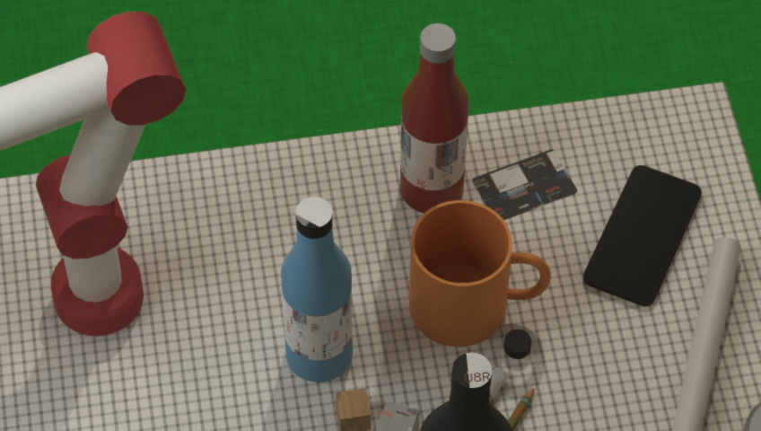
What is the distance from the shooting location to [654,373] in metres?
2.056

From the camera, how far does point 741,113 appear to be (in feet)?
10.383

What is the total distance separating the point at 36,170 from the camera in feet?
10.200

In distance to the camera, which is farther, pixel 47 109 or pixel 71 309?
pixel 71 309

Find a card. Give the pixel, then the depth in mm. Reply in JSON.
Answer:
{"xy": [525, 185], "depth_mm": 2164}

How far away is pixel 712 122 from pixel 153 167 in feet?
1.759

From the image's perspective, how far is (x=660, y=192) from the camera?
215.1 centimetres

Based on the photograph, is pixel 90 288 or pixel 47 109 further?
pixel 90 288

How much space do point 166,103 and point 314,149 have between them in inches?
14.60

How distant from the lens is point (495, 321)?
2.060 metres

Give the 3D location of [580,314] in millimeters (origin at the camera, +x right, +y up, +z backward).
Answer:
(181, -90, -2088)

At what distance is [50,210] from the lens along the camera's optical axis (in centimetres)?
194.4

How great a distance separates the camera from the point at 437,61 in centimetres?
197.4

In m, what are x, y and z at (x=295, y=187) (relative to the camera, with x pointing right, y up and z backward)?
(-0.080, 0.027, -2.163)

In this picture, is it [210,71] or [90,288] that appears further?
[210,71]

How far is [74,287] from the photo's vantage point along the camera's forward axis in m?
2.043

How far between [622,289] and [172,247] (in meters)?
0.415

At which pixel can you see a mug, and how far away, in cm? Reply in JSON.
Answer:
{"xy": [465, 257], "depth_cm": 210.2}

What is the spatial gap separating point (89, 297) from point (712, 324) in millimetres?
556
